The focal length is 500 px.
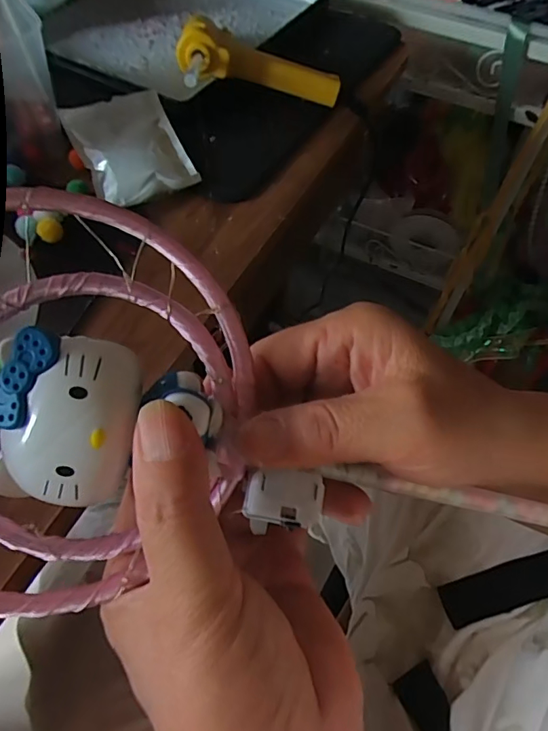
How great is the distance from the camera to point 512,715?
30.1 cm

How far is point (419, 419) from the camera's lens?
0.506 ft

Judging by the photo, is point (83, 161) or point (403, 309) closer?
point (83, 161)

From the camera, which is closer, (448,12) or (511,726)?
(511,726)

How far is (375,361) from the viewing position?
6.88 inches

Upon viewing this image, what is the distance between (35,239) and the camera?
310mm

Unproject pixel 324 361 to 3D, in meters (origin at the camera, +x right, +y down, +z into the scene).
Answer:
(0.018, -0.001, 0.179)

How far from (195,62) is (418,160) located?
1.590ft

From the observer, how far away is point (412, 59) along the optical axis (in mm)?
570

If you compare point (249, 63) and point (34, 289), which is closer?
point (34, 289)

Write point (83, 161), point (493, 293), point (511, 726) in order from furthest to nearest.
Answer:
point (493, 293) → point (83, 161) → point (511, 726)

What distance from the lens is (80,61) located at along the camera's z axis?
402 mm

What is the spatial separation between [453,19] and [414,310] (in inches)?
18.44

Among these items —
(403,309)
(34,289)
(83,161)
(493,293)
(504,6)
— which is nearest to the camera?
(34,289)

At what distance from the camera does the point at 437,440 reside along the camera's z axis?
0.155 m

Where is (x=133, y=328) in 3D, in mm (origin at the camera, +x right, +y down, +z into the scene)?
(-80, -21, 285)

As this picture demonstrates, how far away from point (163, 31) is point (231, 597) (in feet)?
1.685

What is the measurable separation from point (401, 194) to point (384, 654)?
59.9cm

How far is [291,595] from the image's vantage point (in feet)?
0.604

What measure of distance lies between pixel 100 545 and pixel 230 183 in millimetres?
271

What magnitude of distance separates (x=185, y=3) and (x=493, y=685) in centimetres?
64.5

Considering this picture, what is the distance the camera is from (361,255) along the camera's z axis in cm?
84.1

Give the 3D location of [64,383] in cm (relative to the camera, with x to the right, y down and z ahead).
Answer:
(-6.0, 0.5, 14.3)
